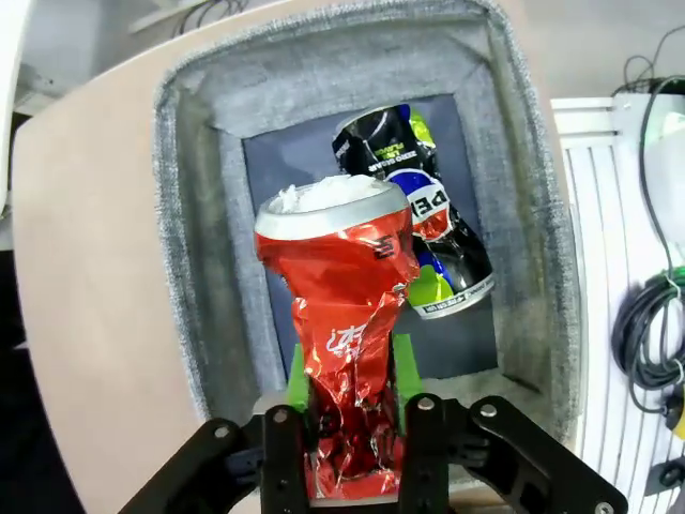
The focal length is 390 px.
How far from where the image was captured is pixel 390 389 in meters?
0.121

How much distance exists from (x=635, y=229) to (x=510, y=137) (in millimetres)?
264

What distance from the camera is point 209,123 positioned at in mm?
262

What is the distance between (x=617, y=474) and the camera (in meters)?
0.366

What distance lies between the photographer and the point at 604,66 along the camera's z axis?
0.756 m

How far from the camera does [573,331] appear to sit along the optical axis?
0.181 metres

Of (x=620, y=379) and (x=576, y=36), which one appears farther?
(x=576, y=36)

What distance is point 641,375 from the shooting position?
344 mm

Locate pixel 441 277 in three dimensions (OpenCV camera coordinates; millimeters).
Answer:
(55, 8, 212)

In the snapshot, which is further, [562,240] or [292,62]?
[292,62]

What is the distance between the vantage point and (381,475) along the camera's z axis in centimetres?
11.6

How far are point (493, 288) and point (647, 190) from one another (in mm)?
264

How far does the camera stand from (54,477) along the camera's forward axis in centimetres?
37.8

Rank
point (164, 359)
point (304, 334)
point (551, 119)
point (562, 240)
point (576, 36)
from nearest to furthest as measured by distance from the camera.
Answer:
point (304, 334) → point (562, 240) → point (551, 119) → point (164, 359) → point (576, 36)

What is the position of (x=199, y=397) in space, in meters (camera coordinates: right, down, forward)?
(-0.086, 0.081, 0.213)

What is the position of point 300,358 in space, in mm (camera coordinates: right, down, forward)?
(-15, 33, 132)

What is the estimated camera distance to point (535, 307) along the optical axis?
24.2cm

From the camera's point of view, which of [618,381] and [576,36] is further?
[576,36]

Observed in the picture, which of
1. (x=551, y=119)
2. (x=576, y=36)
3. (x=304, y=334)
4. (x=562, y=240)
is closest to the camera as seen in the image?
(x=304, y=334)

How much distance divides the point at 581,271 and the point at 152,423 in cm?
47.6

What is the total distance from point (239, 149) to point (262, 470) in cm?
24.7

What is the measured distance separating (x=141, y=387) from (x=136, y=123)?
0.254m

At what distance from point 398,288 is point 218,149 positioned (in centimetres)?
21.9
